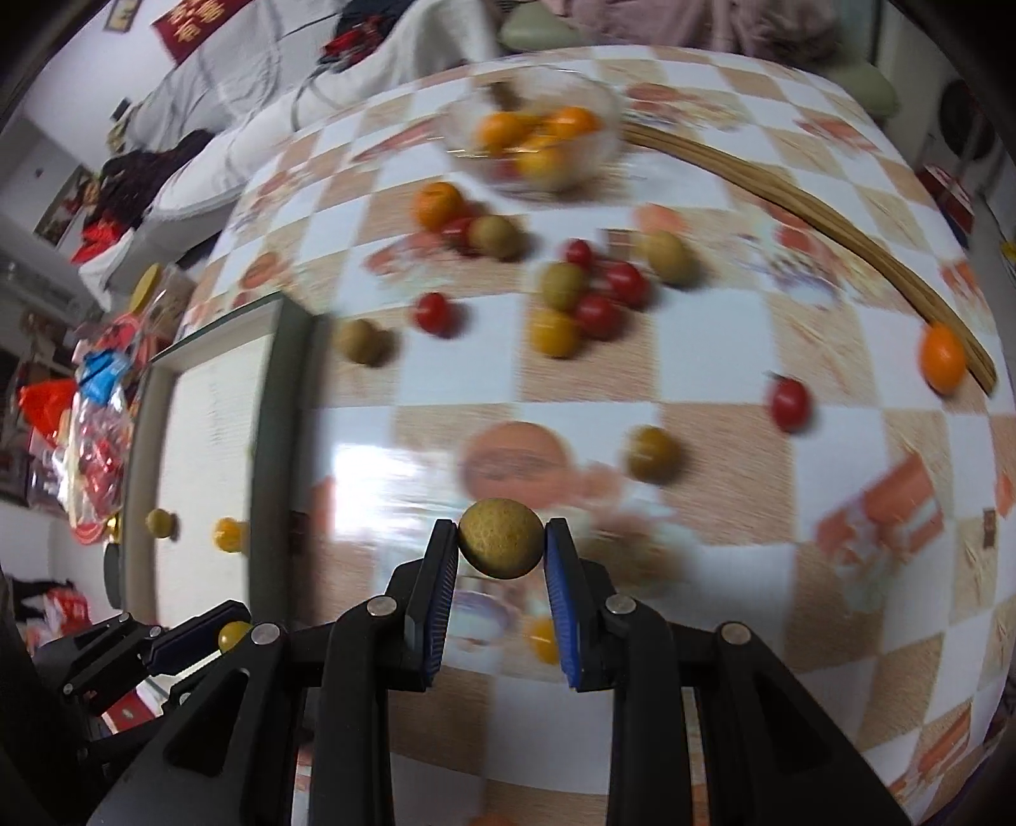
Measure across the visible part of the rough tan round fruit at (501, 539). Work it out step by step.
Physical size ~ 2.5 cm
Edge pixels: (501, 499), (501, 579)
Size in the image = 579 - 499 = 80 px
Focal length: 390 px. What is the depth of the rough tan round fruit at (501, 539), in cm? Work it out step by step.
Depth = focal length * physical size / size in the image = 390 * 2.5 / 80 = 12.2 cm
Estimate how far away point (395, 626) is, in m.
0.075
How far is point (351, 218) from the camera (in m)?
0.265
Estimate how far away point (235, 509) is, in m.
0.213
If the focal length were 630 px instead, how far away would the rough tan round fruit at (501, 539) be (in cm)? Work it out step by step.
Depth = focal length * physical size / size in the image = 630 * 2.5 / 80 = 19.7 cm
